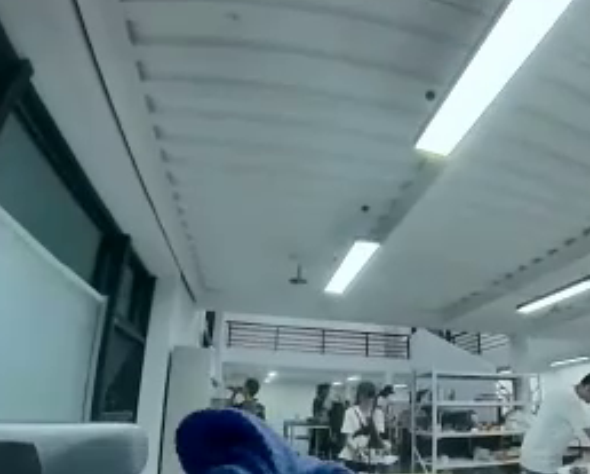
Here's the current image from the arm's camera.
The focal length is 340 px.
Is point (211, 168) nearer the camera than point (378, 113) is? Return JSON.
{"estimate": false}
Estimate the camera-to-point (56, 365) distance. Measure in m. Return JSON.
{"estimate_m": 1.77}
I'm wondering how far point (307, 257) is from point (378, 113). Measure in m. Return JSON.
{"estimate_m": 1.94}
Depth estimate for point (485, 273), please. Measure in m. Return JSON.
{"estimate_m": 3.67}
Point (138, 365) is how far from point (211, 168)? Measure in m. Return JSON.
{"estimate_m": 2.05}
